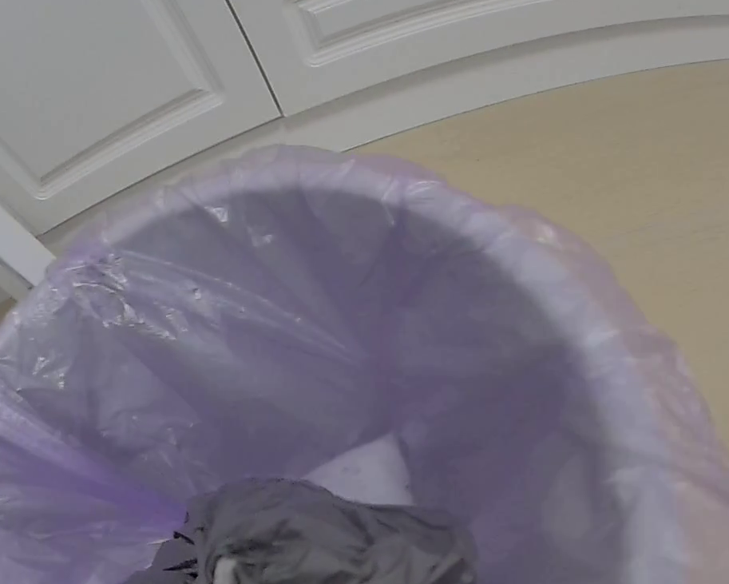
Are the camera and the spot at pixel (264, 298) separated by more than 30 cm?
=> No.
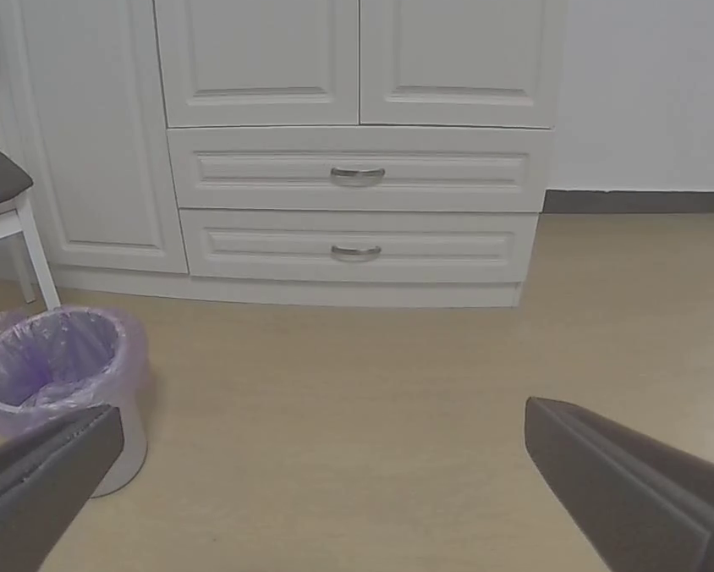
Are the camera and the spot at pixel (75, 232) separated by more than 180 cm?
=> No.
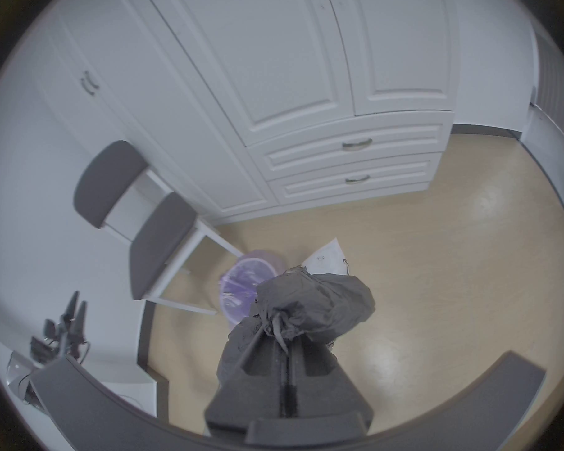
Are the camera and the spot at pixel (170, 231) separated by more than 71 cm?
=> No.
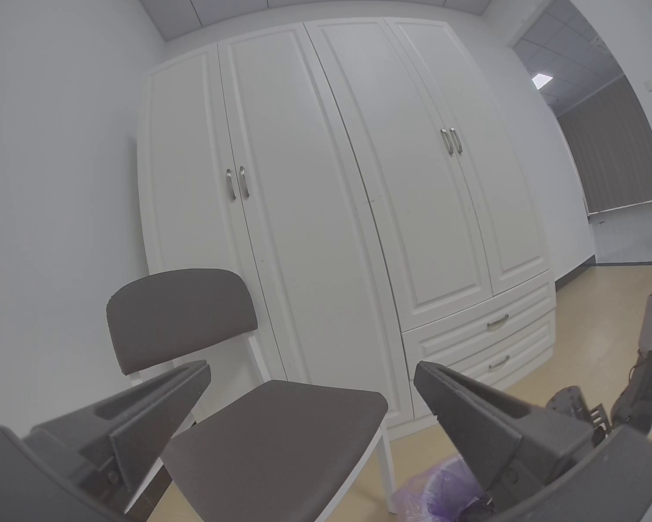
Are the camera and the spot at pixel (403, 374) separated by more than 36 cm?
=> Yes.
